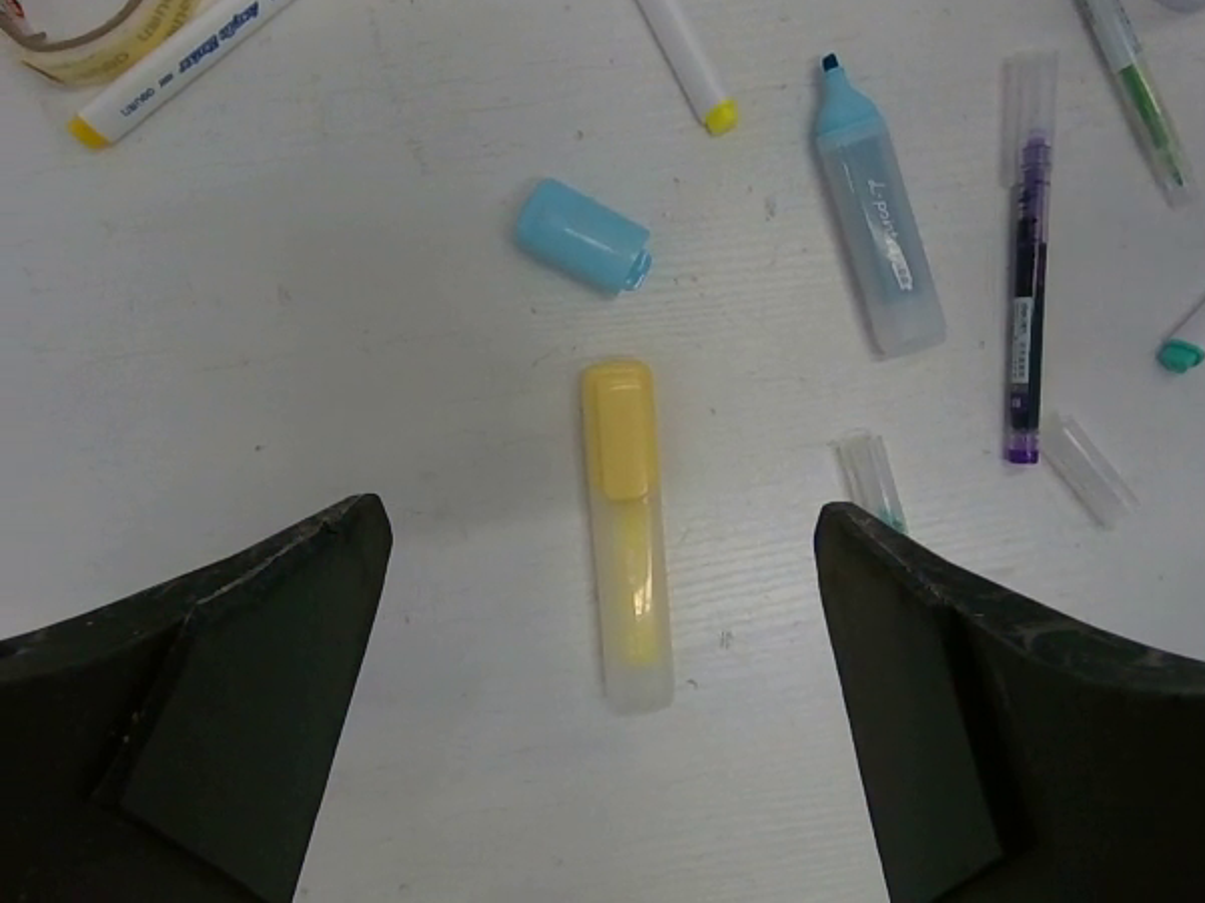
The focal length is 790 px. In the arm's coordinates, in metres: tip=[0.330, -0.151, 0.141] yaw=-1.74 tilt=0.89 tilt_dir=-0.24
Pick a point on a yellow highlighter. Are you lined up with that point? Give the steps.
Yellow highlighter: at (622, 442)
Where the gripper would land, going straight down: (580, 479)
Gap right in the picture ≈ 0.013 m
Gap up in the picture ≈ 0.012 m
Picture right, in the arm's axes = (cos(yaw), sin(yaw)) = (cos(-1.74), sin(-1.74)) = (-0.168, -0.986)
Picture up, in the arm's axes = (-sin(yaw), cos(yaw)) = (0.986, -0.168)
Move = gap right * picture right + gap up * picture up = 0.013 * (-0.168, -0.986) + 0.012 * (0.986, -0.168) = (0.010, -0.015) m
Target = tip + move = (0.330, -0.151) + (0.010, -0.015) = (0.340, -0.166) m
Distance to move = sqrt(0.010^2 + (-0.015)^2) = 0.018 m
Lined up (within 0.02 m)? 0.018 < 0.02, so yes
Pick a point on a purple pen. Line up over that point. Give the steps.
Purple pen: at (1031, 71)
Where the gripper would land, going straight down: (580, 479)
Gap right in the picture ≈ 0.157 m
Gap up in the picture ≈ 0.144 m
Picture right, in the arm's axes = (cos(yaw), sin(yaw)) = (cos(-1.74), sin(-1.74)) = (-0.168, -0.986)
Picture up, in the arm's axes = (-sin(yaw), cos(yaw)) = (0.986, -0.168)
Move = gap right * picture right + gap up * picture up = 0.157 * (-0.168, -0.986) + 0.144 * (0.986, -0.168) = (0.116, -0.179) m
Target = tip + move = (0.330, -0.151) + (0.116, -0.179) = (0.446, -0.330) m
Distance to move = sqrt(0.116^2 + (-0.179)^2) = 0.213 m
Lined up before moving (within 0.02 m)? 0.213 >= 0.02, so no
